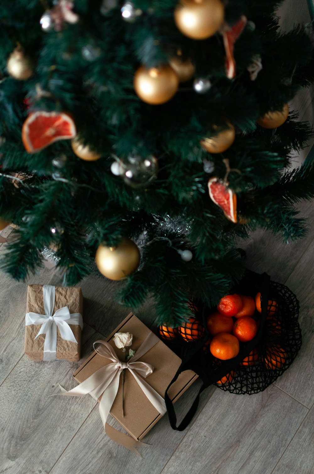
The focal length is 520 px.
**Question:** What's the real length of the dried orange slice at 46,130, longest dimension?
**Answer:** Around 7.0 centimeters long.

**Question:** distance from camera to the kraft paper gift box at 132,390?
**Answer:** I'd estimate 107.4 centimeters.

**Question:** Of the dried orange slice at 46,130 and the black mesh net bag, which is a longer way from the camera?
**Answer:** The black mesh net bag is further away.

